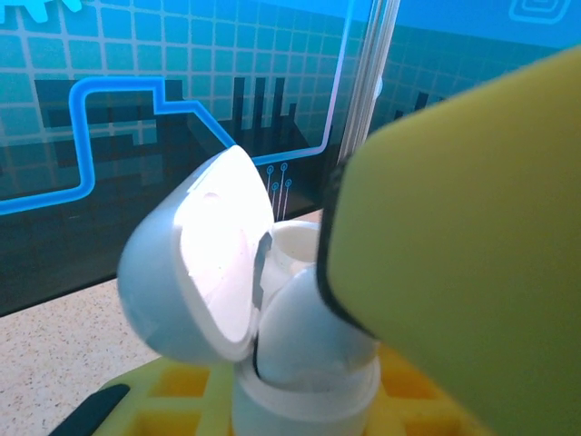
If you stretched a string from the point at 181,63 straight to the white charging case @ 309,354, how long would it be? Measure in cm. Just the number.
51.3
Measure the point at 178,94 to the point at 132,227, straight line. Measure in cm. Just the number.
21.0
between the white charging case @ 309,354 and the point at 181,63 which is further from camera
point at 181,63
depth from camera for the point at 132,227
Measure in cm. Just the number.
53.9
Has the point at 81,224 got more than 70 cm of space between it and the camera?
No.
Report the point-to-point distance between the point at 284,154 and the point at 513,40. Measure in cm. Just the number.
42.4
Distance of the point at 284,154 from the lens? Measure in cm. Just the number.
69.9
